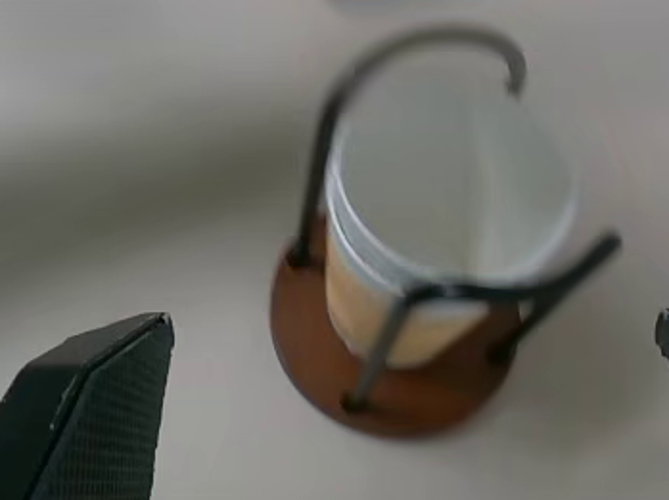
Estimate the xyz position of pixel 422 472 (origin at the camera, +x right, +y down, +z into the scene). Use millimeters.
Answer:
(34, 85, 288)

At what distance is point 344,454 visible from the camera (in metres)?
0.288

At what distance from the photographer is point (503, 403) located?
0.300 meters

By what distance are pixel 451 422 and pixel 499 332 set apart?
0.140 ft

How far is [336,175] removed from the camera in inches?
8.81

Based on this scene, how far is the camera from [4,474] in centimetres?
6.3

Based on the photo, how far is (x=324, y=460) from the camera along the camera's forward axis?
0.940 feet

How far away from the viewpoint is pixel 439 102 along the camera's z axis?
0.771ft

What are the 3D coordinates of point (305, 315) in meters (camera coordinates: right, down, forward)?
(-0.011, 0.026, 0.303)

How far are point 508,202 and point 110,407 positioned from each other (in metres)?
0.168

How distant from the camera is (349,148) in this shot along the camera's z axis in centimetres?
22.6

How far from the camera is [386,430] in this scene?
0.289 metres

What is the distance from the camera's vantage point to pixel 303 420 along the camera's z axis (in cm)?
29.2

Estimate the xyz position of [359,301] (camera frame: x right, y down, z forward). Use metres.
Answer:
(0.008, 0.017, 0.249)
